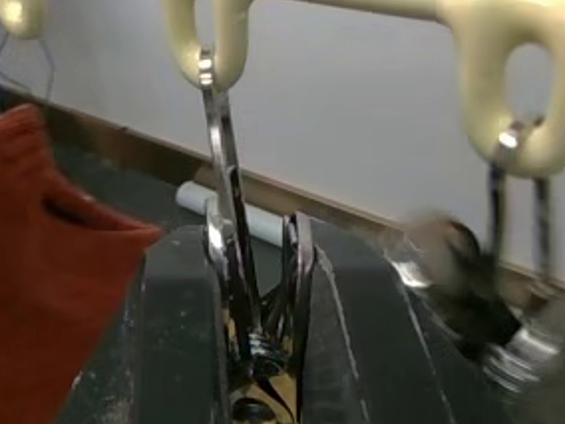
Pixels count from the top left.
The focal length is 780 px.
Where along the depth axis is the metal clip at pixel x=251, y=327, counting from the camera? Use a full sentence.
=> By my estimate, the metal clip at pixel x=251, y=327 is 9.4 cm from the camera.
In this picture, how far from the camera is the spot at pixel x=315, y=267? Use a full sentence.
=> From where the picture was taken, the spot at pixel x=315, y=267 is about 9.0 cm away.
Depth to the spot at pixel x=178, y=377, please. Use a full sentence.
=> The spot at pixel x=178, y=377 sits 6.8 cm from the camera.
